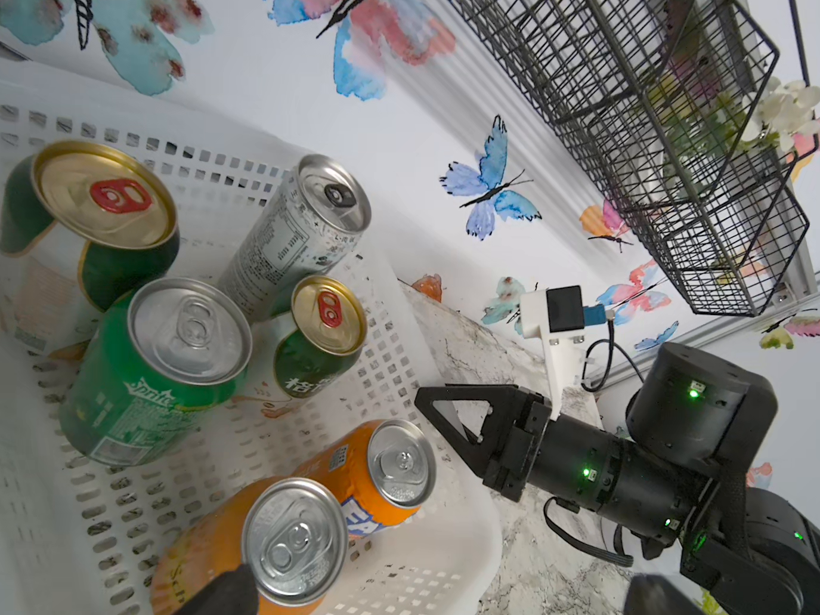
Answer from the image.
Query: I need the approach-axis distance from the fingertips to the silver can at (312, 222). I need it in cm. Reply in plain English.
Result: Something like 19.3 centimetres.
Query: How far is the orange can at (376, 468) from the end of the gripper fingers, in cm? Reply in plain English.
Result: roughly 14.2 centimetres
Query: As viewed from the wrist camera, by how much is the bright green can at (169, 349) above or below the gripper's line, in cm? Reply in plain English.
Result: The bright green can at (169, 349) is 1.1 centimetres up.
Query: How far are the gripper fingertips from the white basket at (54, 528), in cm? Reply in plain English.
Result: 23.9 centimetres.
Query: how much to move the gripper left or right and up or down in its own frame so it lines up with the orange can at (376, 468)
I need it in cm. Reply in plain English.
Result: The in-plane displacement from the gripper axis to the orange can at (376, 468) amounts to 3.6 centimetres left and 6.7 centimetres down.
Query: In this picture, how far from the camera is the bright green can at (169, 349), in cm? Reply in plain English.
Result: The camera is 18.3 centimetres from the bright green can at (169, 349).
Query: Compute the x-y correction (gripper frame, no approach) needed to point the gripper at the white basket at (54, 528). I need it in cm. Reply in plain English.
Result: To line the gripper up with the white basket at (54, 528) in its own frame, it should move 20.5 centimetres left and 8.1 centimetres down.
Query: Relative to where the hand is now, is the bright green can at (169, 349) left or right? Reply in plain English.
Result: Confirmed: left.
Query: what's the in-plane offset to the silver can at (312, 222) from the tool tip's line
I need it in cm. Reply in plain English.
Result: The offset is 7.7 centimetres left and 5.0 centimetres up.
